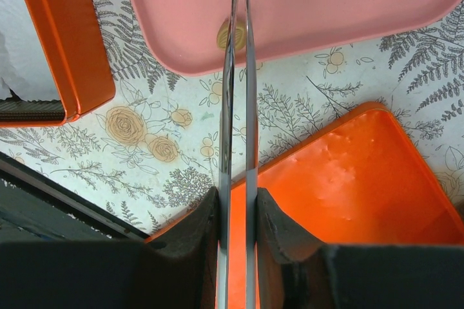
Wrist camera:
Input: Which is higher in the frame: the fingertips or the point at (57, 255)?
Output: the fingertips
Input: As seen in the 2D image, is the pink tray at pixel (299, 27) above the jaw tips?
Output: yes
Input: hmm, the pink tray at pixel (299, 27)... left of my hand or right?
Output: right
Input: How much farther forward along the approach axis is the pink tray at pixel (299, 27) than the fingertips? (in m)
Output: ~0.119 metres
